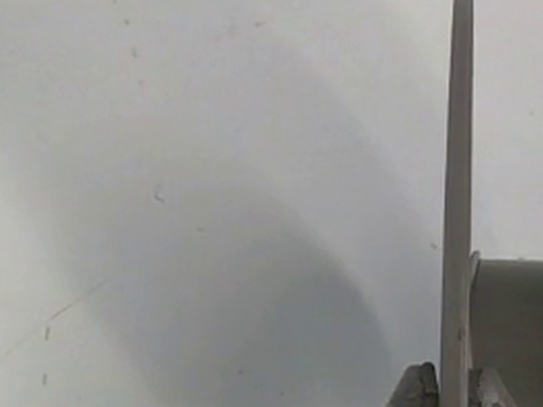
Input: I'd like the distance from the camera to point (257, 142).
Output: Looks like 40.3 cm.
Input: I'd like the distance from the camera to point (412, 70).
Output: Looks like 40.4 cm.
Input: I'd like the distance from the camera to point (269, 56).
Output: Looks like 41.5 cm.
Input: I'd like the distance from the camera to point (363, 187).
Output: Looks like 38.9 cm.
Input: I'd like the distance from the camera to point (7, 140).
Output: Looks like 41.9 cm.
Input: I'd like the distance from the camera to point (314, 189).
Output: Looks like 39.2 cm.
